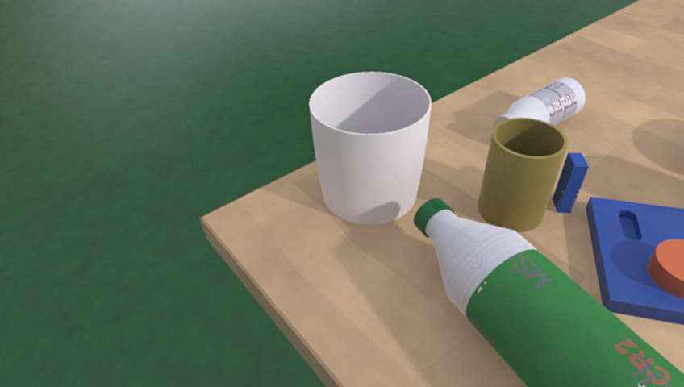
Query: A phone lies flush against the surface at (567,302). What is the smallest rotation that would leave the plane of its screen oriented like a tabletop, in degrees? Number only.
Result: 1
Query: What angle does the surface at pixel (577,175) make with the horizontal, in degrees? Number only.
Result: 90
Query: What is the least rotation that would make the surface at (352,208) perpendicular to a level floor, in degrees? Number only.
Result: 5
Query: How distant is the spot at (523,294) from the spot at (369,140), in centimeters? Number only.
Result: 15
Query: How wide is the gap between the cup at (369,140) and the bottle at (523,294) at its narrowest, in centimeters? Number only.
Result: 3
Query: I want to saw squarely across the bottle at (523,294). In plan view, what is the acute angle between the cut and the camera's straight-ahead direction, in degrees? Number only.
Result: 61
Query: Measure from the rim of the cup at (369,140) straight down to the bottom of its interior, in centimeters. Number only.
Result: 9
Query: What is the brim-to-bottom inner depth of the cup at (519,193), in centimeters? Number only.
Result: 7
